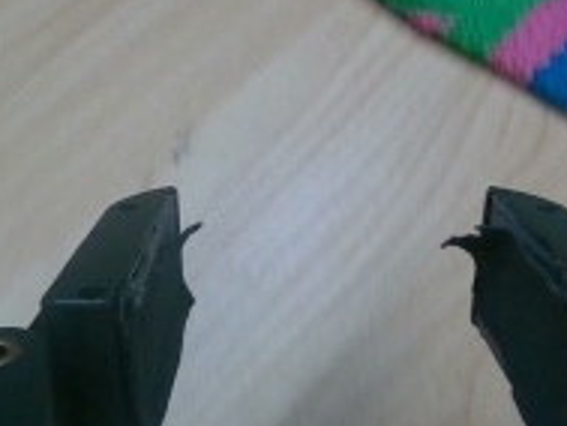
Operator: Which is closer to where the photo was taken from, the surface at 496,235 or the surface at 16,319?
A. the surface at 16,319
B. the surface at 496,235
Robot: B
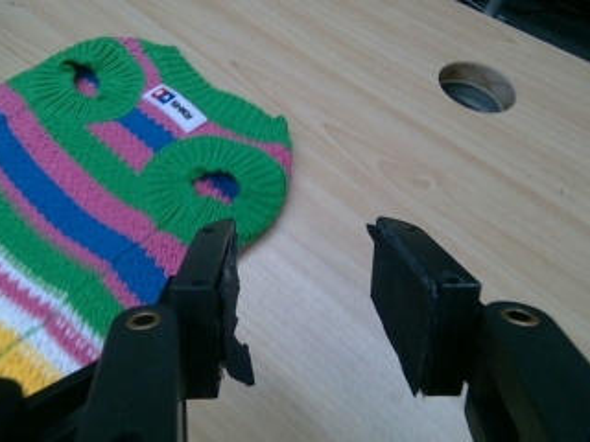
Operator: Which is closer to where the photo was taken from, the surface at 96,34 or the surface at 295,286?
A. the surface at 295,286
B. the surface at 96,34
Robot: A
